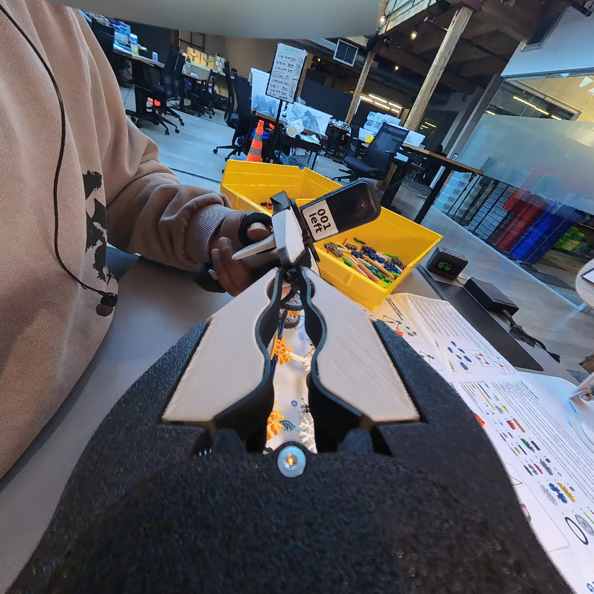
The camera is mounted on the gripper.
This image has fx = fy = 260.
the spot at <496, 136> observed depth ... 4.69 m
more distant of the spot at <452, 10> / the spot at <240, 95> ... the spot at <452, 10>
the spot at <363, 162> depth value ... 3.74 m
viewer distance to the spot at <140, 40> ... 3.75 m
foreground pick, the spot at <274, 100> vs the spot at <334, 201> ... the spot at <334, 201>
